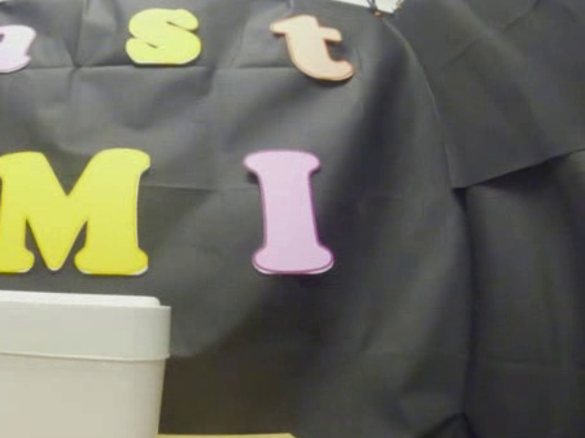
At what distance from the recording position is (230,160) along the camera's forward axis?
896 millimetres

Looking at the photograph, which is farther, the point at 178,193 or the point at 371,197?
the point at 371,197

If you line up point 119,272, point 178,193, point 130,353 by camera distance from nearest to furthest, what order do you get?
point 130,353
point 119,272
point 178,193

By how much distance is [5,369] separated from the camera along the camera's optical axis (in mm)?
231

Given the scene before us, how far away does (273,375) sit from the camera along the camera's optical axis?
0.79 m

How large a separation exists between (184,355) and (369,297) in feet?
1.36

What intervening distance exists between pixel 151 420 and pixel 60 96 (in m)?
0.88

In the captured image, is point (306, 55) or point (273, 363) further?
point (306, 55)

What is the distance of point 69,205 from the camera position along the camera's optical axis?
766 millimetres

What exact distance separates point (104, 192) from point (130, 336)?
0.61 metres

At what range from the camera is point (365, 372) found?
2.754 feet

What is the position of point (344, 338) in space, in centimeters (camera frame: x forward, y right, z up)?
(84.6, 12.0, -27.2)

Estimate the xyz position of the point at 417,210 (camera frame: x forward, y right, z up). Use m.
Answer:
(0.949, 0.297, 0.036)

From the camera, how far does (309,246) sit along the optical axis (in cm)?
84.5

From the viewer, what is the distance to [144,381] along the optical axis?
0.28 m

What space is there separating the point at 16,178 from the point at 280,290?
624mm

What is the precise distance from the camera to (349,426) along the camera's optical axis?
796 mm

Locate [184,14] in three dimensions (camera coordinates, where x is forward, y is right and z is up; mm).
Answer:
(1031, -219, 669)

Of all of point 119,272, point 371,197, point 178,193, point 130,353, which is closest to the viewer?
point 130,353

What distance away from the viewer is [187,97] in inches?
36.75

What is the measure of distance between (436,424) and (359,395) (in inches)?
8.66

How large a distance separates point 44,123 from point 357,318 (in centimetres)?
84.2

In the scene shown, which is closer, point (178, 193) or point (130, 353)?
point (130, 353)
